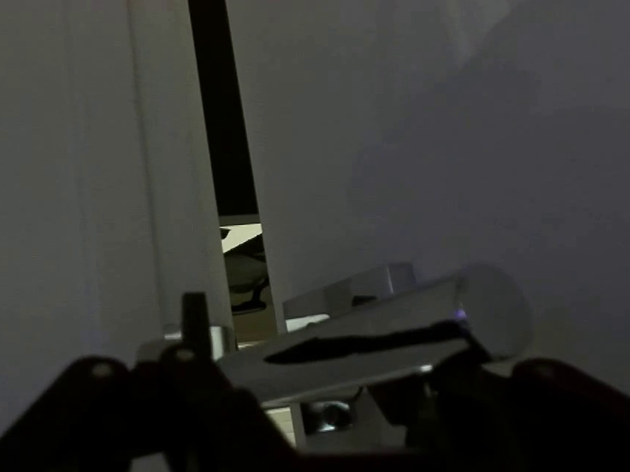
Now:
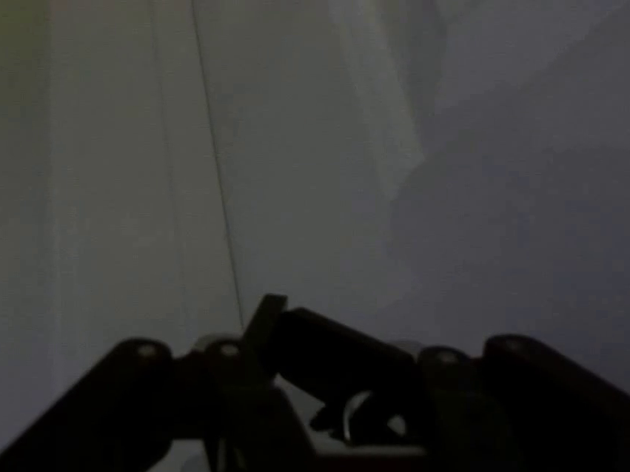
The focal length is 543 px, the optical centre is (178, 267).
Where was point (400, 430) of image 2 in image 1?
on the gripper
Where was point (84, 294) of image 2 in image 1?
out of view
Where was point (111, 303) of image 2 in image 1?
out of view
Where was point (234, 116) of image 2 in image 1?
out of view
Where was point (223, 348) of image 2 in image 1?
on the gripper
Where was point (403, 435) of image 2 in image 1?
on the gripper
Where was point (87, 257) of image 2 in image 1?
out of view
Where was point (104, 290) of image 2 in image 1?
out of view
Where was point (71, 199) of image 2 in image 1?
out of view
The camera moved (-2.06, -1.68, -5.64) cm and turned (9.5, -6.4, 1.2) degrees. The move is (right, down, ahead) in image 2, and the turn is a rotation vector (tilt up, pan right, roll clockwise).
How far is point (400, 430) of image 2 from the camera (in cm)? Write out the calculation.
Match in image 1: it moves with the camera, so can't triangulate
Depth by eye ≈ 9.4 cm
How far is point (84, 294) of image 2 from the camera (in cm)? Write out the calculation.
Match in image 1: out of view, so can't triangulate
Depth by eye ≈ 29.8 cm
